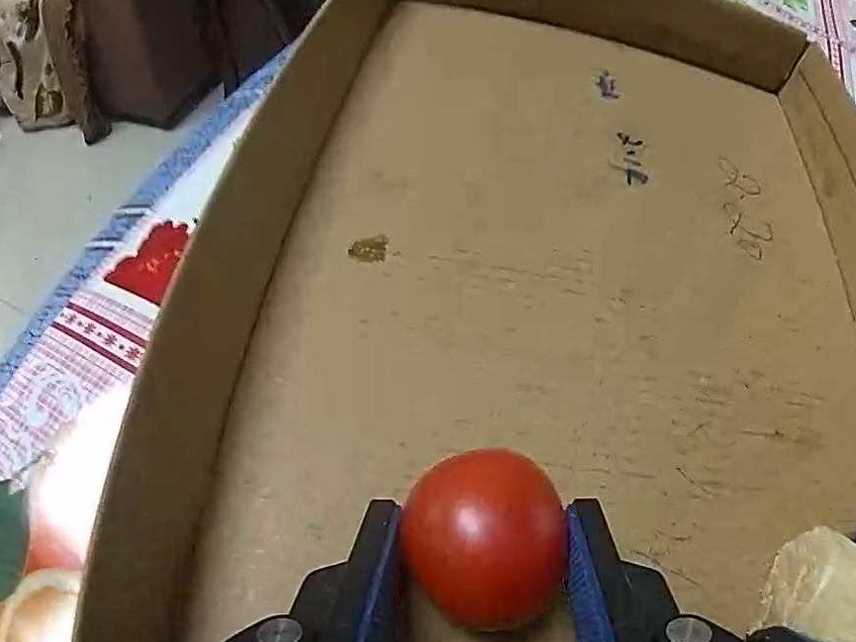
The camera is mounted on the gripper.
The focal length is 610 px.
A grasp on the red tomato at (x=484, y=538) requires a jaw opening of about 1.2in.
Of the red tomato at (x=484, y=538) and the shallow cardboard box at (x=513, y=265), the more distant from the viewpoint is the shallow cardboard box.
